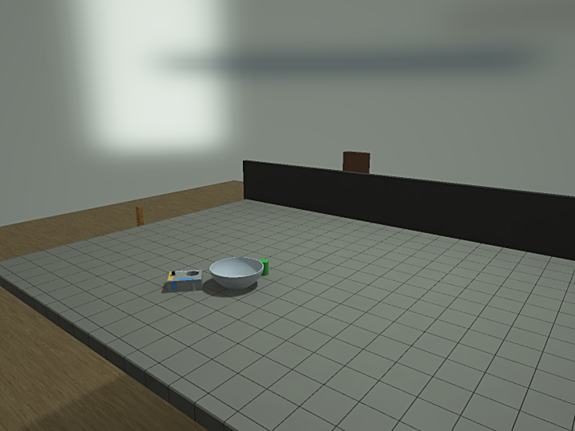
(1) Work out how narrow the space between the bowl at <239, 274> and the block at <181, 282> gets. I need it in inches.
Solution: Roughly 0.8 inches.
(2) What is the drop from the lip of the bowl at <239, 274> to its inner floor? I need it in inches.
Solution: Roughly 1.3 inches.
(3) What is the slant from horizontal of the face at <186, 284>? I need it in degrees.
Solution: Roughly 88°.
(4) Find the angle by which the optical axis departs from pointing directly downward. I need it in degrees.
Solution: Roughly 75°.
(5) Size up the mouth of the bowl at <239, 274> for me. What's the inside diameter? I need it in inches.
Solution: Roughly 4.2 inches.
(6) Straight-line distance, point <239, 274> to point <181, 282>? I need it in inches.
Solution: Roughly 5.0 inches.
